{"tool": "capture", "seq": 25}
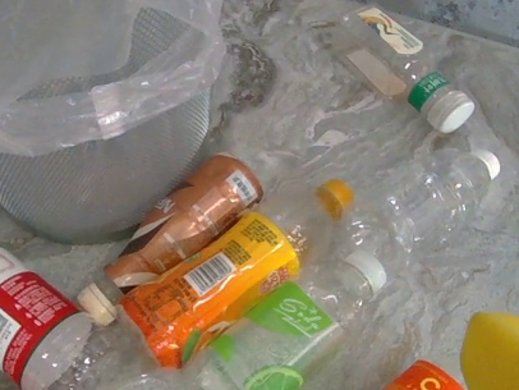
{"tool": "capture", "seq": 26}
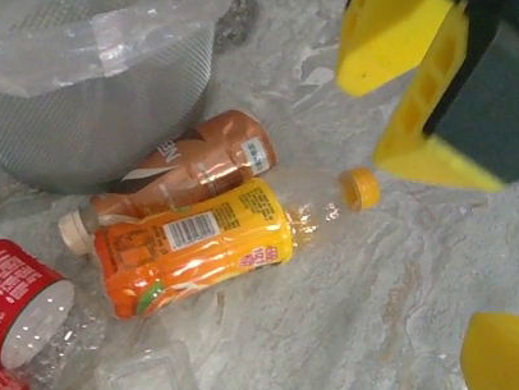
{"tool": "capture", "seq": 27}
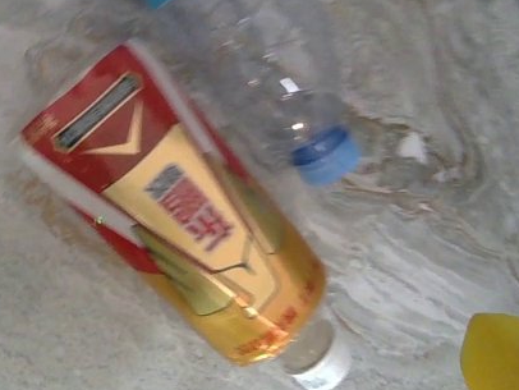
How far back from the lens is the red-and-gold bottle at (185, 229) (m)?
0.190
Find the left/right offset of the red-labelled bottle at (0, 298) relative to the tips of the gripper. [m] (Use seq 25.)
left 0.141
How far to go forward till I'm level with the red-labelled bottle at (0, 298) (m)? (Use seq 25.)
0.191
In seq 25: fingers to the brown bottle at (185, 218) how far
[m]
0.288
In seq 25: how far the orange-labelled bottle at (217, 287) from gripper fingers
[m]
0.255
